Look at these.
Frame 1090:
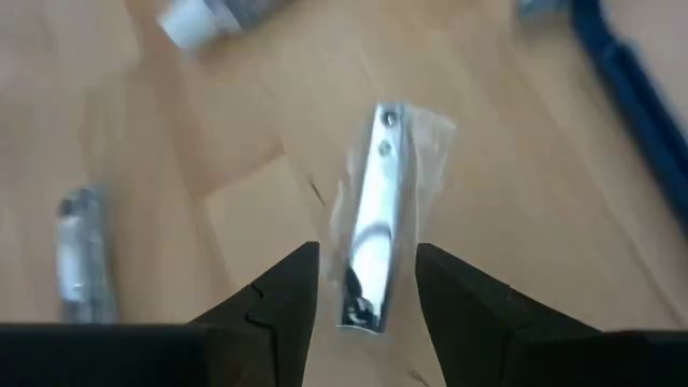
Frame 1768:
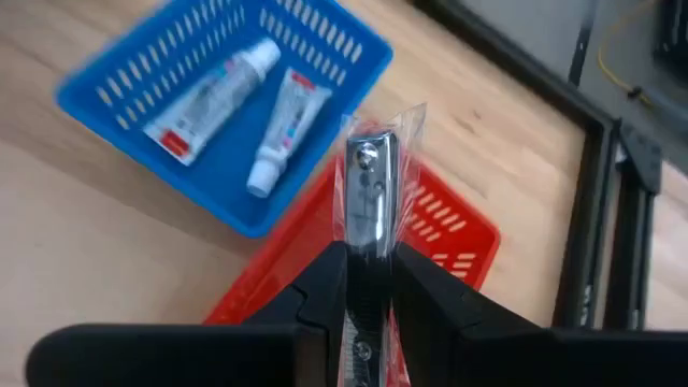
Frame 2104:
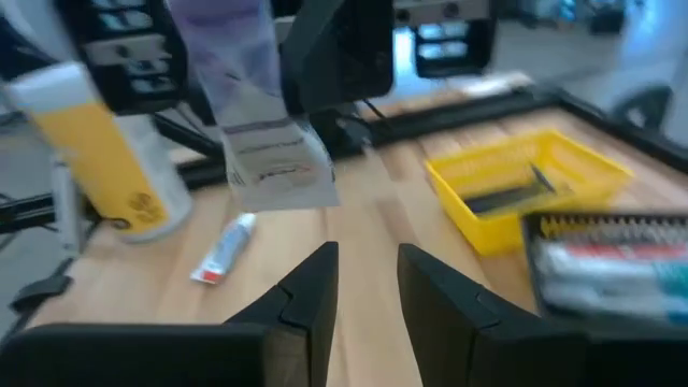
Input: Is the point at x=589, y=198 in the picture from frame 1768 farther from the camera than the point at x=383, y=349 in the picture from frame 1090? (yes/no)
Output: yes
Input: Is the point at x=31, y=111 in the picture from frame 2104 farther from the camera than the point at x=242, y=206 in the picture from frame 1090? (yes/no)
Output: yes
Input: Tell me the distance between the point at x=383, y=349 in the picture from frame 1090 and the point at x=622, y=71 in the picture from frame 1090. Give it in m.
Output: 0.119 m
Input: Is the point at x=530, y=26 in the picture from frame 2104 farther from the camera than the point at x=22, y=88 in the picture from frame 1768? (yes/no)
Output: yes
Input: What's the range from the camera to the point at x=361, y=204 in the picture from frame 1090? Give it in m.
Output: 0.122 m
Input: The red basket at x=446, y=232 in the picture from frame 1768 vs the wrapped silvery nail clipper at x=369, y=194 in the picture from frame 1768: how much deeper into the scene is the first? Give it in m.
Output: 0.144 m
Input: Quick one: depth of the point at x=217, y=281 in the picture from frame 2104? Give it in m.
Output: 0.365 m
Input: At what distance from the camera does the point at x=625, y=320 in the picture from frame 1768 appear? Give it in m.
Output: 0.292 m
